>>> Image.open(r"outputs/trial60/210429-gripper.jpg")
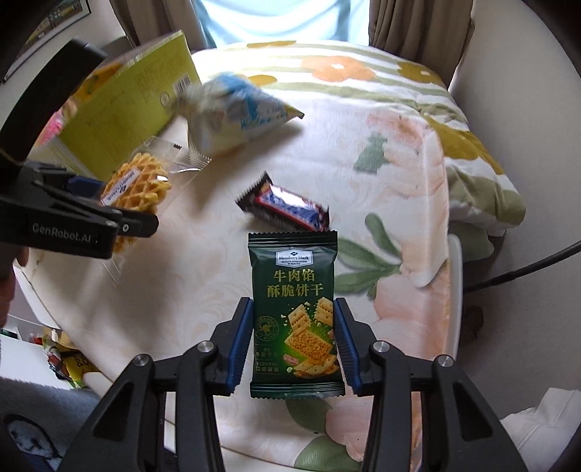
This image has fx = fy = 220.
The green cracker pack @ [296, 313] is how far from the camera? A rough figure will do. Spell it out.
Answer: one hundred twelve millimetres
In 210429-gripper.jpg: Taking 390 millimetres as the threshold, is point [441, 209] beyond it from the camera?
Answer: no
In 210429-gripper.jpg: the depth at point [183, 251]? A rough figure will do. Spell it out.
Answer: one hundred seventy-nine millimetres
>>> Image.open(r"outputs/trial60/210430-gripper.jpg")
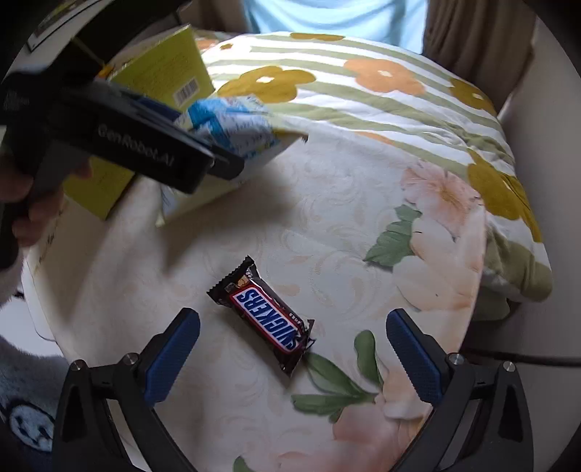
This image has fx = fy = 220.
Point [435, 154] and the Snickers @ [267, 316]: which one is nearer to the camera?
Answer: the Snickers @ [267, 316]
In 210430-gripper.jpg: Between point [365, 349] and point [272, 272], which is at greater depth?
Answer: point [272, 272]
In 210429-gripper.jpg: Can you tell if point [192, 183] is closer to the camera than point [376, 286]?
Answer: no
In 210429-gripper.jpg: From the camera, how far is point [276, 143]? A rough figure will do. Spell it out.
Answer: two hundred twenty-two millimetres
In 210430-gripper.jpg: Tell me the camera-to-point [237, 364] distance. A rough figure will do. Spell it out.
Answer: one hundred forty-two millimetres
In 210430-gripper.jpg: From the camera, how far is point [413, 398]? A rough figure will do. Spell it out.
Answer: one hundred fourteen millimetres
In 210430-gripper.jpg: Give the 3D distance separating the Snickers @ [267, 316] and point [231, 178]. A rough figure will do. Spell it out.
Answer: ninety-four millimetres
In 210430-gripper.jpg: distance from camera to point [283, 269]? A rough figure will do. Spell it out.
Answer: one hundred sixty-five millimetres
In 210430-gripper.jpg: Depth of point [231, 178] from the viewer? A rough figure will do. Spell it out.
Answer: one hundred forty-one millimetres
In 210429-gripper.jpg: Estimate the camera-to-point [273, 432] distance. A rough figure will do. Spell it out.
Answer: one hundred nineteen millimetres
